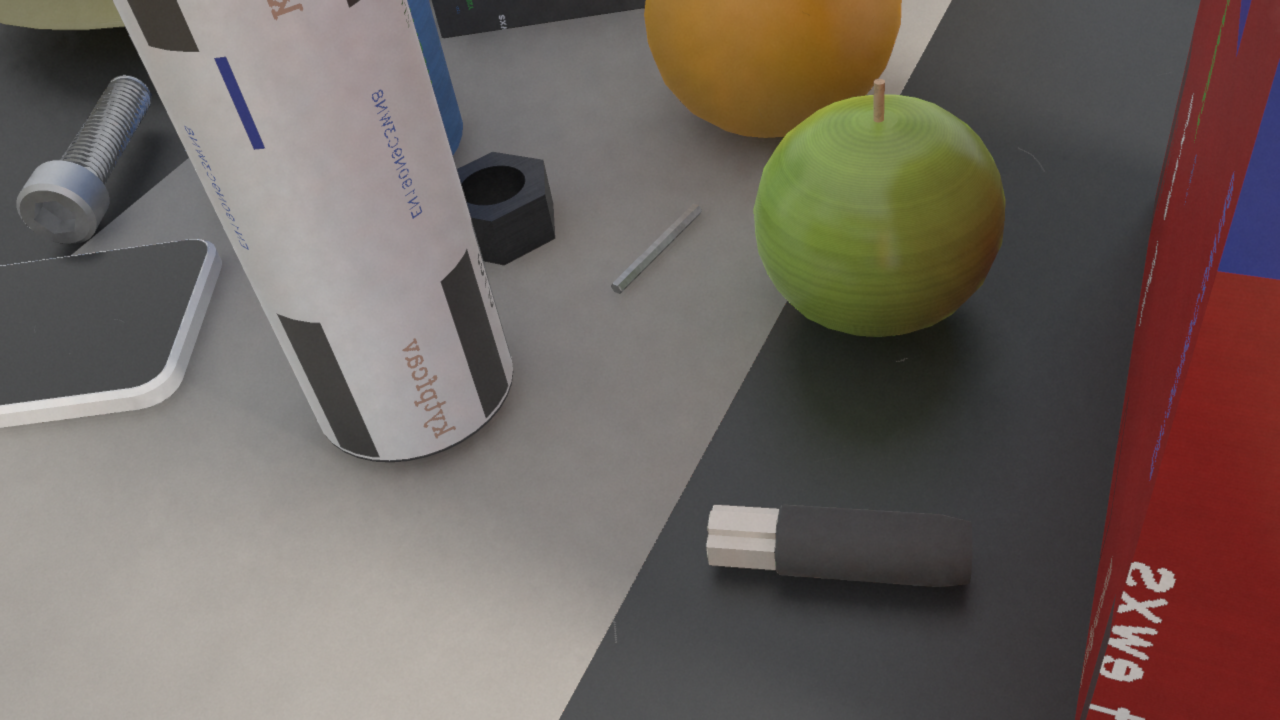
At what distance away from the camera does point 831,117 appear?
0.891 feet

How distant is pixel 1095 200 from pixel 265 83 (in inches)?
9.16

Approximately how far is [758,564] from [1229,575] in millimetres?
110

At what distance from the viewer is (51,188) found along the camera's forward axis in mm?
360

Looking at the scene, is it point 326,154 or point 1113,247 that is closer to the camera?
point 326,154

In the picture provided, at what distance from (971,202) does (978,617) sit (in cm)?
9.4

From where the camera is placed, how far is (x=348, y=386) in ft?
0.859

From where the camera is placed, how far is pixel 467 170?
347 millimetres

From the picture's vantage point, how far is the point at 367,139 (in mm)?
222

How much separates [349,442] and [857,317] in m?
0.129

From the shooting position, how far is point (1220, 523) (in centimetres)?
14.1

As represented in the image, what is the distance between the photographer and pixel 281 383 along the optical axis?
12.32 inches

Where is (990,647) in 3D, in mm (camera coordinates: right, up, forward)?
(71, -58, 227)

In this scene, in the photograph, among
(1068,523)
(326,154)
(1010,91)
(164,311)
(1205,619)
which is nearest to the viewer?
(1205,619)

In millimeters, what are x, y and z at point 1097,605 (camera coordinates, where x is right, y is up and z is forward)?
(87, -47, 213)

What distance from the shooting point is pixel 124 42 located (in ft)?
1.594

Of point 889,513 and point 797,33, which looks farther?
point 797,33
